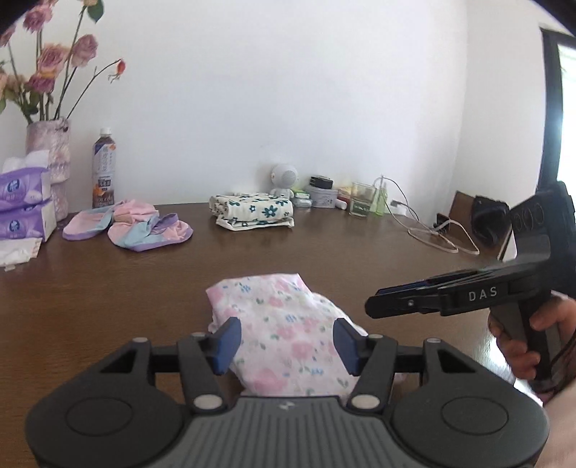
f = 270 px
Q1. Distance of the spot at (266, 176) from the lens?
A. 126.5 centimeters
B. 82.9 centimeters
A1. B

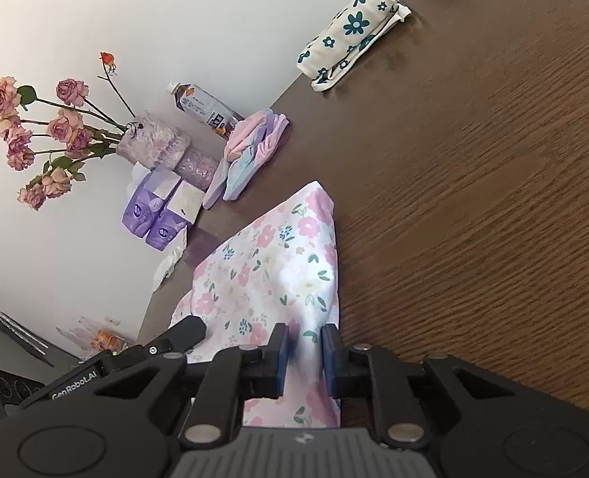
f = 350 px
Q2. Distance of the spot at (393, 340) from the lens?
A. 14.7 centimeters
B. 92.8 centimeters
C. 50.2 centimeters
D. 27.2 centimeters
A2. A

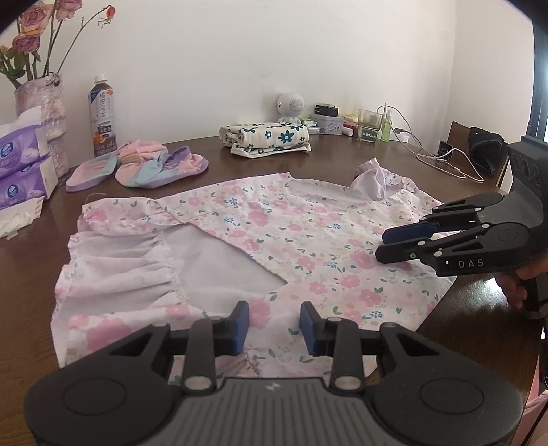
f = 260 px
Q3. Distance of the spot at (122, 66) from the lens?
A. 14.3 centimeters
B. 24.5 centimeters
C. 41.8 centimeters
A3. C

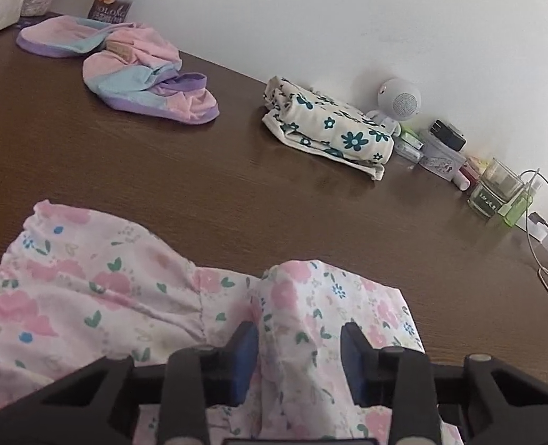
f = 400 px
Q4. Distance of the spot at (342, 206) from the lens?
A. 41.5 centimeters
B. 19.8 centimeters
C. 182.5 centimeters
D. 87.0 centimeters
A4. A

